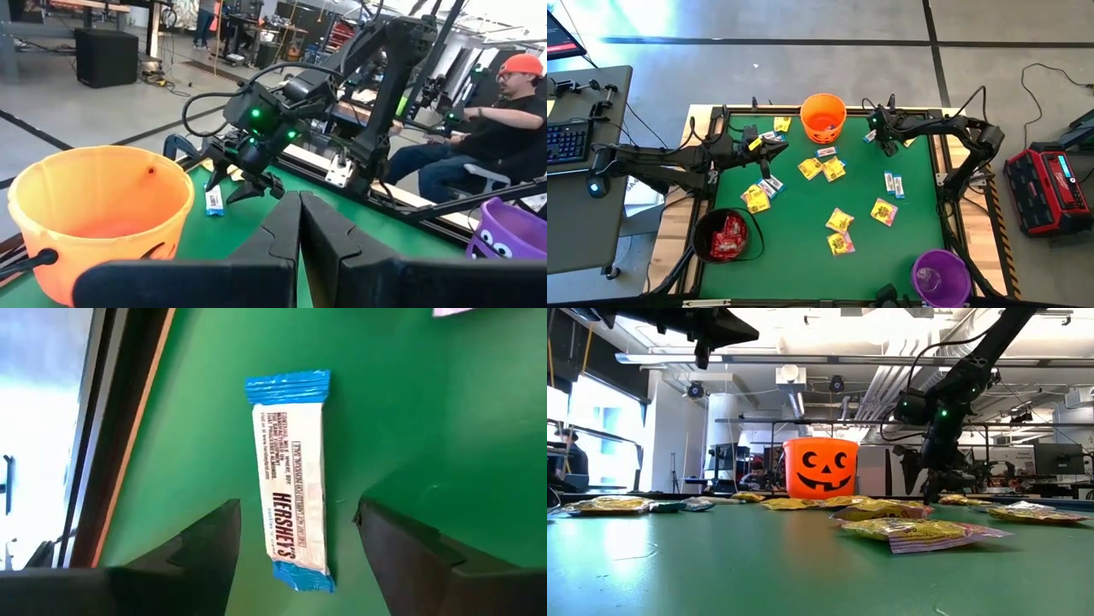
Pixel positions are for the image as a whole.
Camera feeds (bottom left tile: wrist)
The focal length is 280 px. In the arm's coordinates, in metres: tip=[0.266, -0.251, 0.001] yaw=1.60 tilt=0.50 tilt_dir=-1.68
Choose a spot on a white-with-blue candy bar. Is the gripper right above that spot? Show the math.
White-with-blue candy bar: at (290, 476)
Going straight down, the gripper lands at: (305, 509)
Offset right in the image ≈ -0.007 m
Offset up in the image ≈ 0.013 m
Image right, in the arm's axes = (cos(yaw), sin(yaw)) = (cos(1.60), sin(1.60)) = (-0.029, 1.000)
Image up, in the arm's axes = (-sin(yaw), cos(yaw)) = (-1.000, -0.029)
Move = offset right × image right + offset up × image up = -0.007 × (-0.029, 1.000) + 0.013 × (-1.000, -0.029) = (-0.013, -0.007) m
Target = tip + move = (0.266, -0.251) + (-0.013, -0.007) = (0.253, -0.258) m
Distance to move = √((-0.013)² + (-0.007)²) = 0.015 m
Lined up (within 0.02 m)? 0.015 < 0.02, so yes
